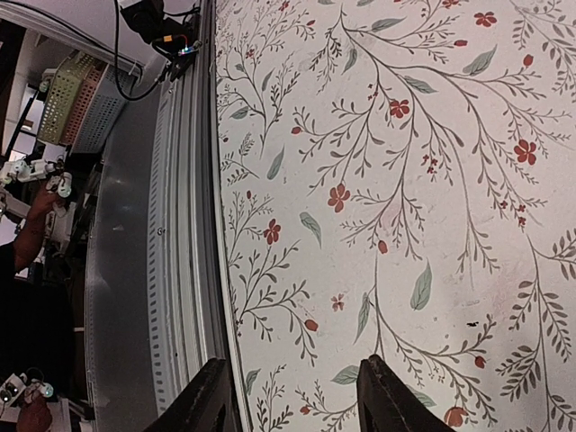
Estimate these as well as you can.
Where along the depth axis is the table at [292, 387], counting from the camera? About 19.0 centimetres.
What's the spatial distance between the table at [292, 387] and pixel [104, 18]? About 89.2 centimetres.
Along the viewing direction, how far away is pixel [104, 18]? About 58.9 centimetres.
How far apart are pixel [95, 20] and pixel [244, 215] in real space, point to point? About 76.1 centimetres.
